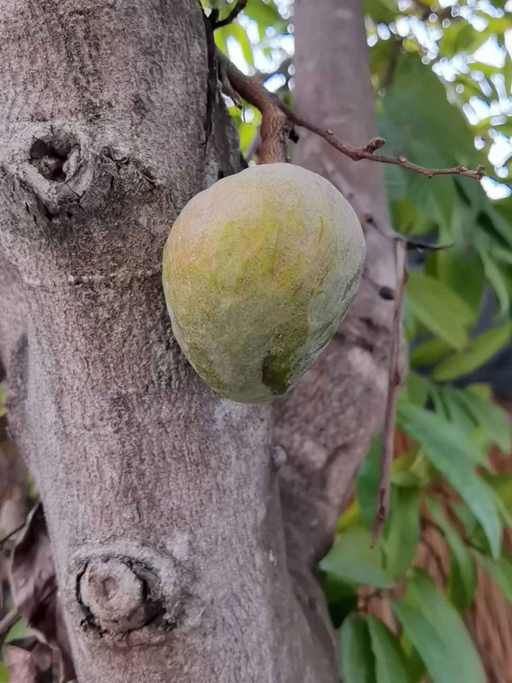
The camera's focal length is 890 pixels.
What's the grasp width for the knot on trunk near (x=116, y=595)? about 2.7 cm
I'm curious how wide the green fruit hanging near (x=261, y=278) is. about 8.5 cm
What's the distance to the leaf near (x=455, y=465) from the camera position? about 50.2 cm
